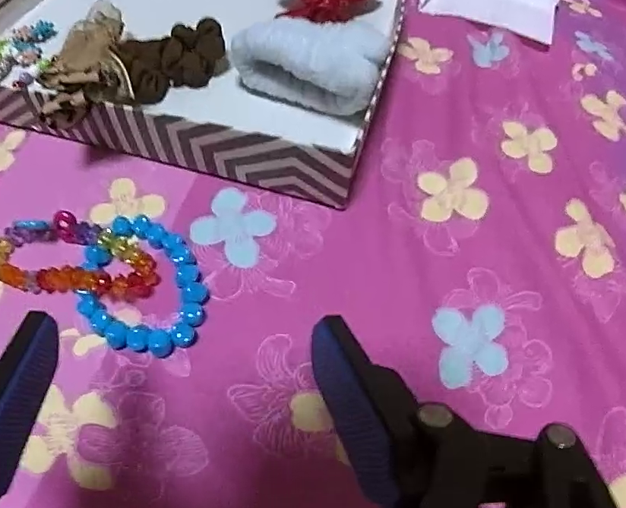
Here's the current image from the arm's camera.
- Which is nearer to us in this shot, the point at (90, 467) or the point at (465, 100)?
= point at (90, 467)
- what depth is the point at (367, 247) at
Use m. Leave out the unit.
= 0.206
- How far does the point at (290, 393) lie from the point of view of this shot, in m? Leave out the unit.
= 0.169
- Work out how far the point at (464, 120) is from the camera's viewpoint. Use m. Leave out the unit.
= 0.253
